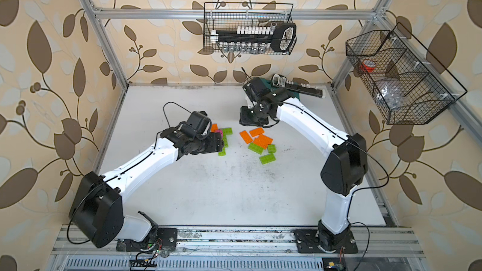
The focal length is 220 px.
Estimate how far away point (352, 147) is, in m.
0.525
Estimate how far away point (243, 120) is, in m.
0.779
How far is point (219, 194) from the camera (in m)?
0.859
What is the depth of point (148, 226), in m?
0.634
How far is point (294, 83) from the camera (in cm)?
116.3
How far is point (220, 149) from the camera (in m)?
0.742
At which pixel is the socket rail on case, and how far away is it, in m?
(277, 80), 1.161 m
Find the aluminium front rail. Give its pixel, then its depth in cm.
(263, 241), 76.7 cm
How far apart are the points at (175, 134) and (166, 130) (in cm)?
2.8
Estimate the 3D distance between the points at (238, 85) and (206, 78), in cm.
17.9
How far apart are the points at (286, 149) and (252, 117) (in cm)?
32.3
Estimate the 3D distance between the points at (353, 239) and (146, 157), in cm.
75.3
